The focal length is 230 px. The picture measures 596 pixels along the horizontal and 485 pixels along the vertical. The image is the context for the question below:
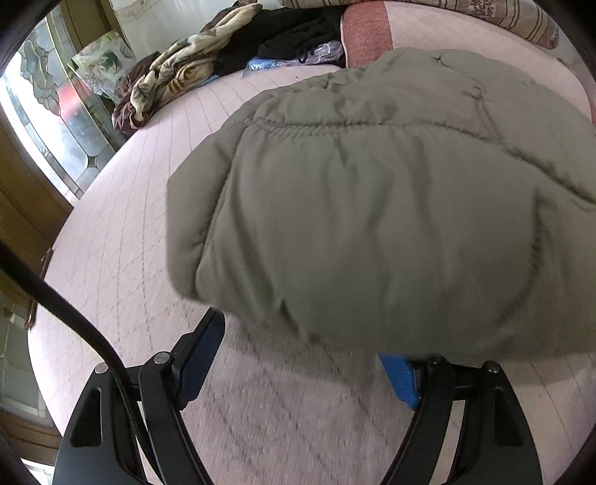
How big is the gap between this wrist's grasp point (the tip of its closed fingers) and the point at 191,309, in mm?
70

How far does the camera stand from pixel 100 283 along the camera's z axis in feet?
0.552

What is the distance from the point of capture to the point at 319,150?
6.7 cm

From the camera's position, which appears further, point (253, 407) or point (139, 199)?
point (139, 199)

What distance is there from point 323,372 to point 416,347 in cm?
6.2

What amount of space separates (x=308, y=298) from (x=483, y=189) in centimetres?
5.8

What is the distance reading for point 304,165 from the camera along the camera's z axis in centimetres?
6.6

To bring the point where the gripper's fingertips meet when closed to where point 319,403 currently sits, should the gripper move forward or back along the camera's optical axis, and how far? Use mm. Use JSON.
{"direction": "back", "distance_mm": 33}

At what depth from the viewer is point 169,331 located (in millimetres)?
130

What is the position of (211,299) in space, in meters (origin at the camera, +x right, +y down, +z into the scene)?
(-0.032, 0.018, 0.081)

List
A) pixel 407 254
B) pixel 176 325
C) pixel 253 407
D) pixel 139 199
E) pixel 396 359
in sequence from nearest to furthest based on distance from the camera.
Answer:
pixel 407 254, pixel 396 359, pixel 253 407, pixel 176 325, pixel 139 199

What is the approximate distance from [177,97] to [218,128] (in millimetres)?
368

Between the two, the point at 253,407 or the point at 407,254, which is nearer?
the point at 407,254

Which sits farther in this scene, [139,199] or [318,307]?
[139,199]

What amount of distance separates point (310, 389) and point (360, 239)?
0.089 meters

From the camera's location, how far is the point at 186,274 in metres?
0.082

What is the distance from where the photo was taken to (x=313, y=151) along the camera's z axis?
0.220ft

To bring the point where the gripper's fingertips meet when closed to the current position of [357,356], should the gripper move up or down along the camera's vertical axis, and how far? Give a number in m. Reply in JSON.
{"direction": "down", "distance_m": 0.021}

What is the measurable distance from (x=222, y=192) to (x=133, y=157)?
410 millimetres

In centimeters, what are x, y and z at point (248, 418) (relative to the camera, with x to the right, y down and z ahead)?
(-2.5, 9.0, 9.7)

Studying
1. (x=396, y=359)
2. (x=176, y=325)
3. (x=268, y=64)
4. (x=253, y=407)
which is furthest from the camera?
(x=268, y=64)

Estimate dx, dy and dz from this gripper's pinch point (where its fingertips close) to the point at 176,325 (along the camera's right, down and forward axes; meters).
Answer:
(-0.080, 0.015, 0.002)

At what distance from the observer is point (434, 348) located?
59 millimetres

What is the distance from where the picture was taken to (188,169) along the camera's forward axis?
0.082 metres

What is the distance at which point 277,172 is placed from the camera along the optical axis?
0.068 meters

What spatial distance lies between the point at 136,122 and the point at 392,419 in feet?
2.215

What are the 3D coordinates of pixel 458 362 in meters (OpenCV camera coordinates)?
(0.059, 0.041, 0.060)
